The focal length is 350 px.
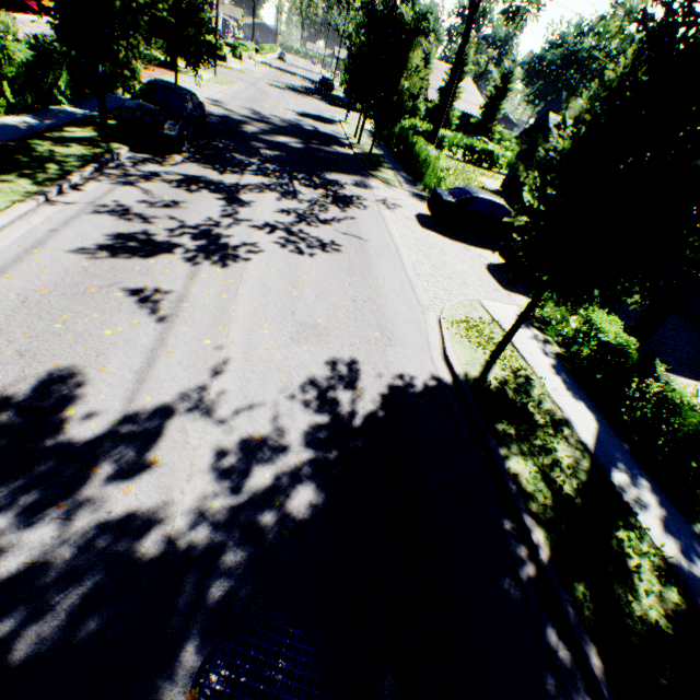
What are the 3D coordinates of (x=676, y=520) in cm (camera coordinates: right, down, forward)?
(524, 273, 561)

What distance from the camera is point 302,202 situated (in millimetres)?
12219

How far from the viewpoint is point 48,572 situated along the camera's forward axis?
10.1 ft

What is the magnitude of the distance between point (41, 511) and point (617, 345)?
10007mm

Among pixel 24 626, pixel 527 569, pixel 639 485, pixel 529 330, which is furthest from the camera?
pixel 529 330

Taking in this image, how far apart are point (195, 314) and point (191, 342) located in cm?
78

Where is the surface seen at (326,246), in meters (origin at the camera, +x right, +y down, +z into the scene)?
(-0.67, -2.95, 9.98)

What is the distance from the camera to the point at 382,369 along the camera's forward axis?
21.6 ft

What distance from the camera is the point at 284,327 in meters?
6.68

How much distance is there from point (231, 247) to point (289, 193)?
17.5 feet

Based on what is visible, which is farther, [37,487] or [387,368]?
[387,368]

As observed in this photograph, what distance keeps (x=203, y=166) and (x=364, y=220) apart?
19.3 ft

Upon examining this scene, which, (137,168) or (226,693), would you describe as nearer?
(226,693)

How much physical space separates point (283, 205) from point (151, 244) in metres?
5.16

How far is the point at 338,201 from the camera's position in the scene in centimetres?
1345

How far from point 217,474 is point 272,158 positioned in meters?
15.3

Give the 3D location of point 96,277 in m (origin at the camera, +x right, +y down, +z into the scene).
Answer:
(-4.53, -1.30, 6.26)

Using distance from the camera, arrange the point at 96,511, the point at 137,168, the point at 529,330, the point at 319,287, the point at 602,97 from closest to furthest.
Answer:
the point at 96,511, the point at 602,97, the point at 319,287, the point at 529,330, the point at 137,168

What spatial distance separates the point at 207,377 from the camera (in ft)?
17.1

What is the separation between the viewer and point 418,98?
148 feet

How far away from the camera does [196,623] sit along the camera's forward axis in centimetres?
311

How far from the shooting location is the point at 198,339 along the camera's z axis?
578cm

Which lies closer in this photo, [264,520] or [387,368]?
[264,520]
